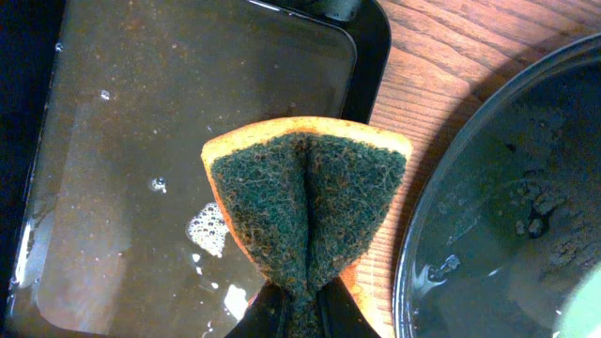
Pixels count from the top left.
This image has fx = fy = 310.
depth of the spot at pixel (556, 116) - 0.22 metres
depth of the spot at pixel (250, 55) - 0.19 metres
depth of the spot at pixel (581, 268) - 0.24 metres
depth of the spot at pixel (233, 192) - 0.08 metres
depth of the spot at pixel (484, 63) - 0.21 metres
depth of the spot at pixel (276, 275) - 0.08 metres
